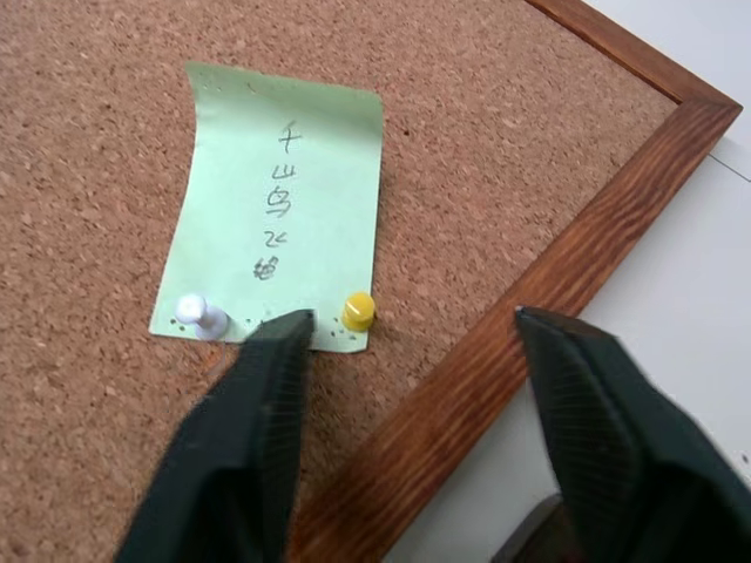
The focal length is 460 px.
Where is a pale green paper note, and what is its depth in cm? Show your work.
Location: (266, 252)
Edge pixels: (184, 199), (374, 220)
Size in the image = sqrt((374 - 184)**2 + (220 - 199)**2) = 191 px
True size ~ 5.1 cm
Depth = focal length * true size / size in the image = 460 * 5.1 / 191 = 12.3 cm
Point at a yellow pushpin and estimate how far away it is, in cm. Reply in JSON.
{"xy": [358, 316], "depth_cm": 10.5}
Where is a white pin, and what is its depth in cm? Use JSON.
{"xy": [209, 319], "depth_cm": 10.2}
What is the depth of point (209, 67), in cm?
12.4
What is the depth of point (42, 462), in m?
0.091
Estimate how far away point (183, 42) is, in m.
0.147
